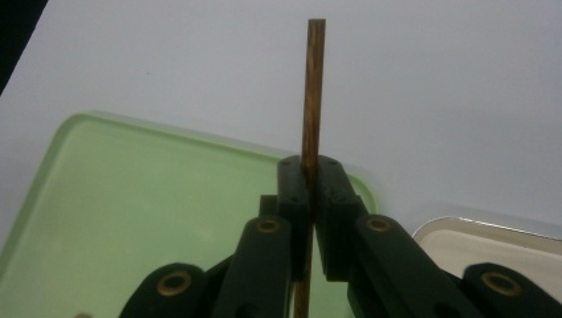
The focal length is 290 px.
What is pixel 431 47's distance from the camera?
0.26 m

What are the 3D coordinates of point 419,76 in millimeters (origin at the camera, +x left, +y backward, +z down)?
(-124, -256, -74)

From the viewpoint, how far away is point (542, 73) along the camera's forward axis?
23.1cm

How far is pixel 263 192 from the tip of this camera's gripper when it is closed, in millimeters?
156

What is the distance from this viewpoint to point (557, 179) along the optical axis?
0.21 metres

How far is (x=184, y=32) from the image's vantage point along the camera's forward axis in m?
0.34

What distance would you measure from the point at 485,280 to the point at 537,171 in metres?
0.22

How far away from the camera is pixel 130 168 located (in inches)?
12.32

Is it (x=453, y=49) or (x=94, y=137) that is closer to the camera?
(x=453, y=49)

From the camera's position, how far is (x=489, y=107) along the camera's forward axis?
0.768 ft

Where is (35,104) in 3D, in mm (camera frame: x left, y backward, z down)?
(332, -387, -74)

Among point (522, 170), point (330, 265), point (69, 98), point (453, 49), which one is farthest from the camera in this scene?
point (69, 98)

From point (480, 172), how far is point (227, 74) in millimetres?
253

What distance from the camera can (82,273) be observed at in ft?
0.97

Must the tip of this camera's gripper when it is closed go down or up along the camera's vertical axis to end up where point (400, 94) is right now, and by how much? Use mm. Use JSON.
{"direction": "up", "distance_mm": 64}

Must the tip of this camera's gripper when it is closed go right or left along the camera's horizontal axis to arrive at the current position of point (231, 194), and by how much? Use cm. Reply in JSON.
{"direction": "left", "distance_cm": 5.5}

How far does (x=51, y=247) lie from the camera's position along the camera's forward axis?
317mm

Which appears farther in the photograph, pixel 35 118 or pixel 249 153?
pixel 35 118

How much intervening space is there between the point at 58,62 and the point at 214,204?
32.4 centimetres

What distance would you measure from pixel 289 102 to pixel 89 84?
27.1cm

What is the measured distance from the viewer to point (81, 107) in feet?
1.18

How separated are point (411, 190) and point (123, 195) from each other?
284mm

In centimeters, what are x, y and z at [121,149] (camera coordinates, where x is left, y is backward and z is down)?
(17.9, -32.3, -1.1)

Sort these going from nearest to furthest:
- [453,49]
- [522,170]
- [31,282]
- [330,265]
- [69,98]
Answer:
[330,265] → [522,170] → [453,49] → [31,282] → [69,98]

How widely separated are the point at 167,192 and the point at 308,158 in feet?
0.77

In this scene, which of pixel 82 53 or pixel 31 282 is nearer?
pixel 31 282

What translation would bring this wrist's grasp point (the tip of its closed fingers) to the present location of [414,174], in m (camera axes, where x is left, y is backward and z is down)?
(-0.101, -0.124, 0.006)
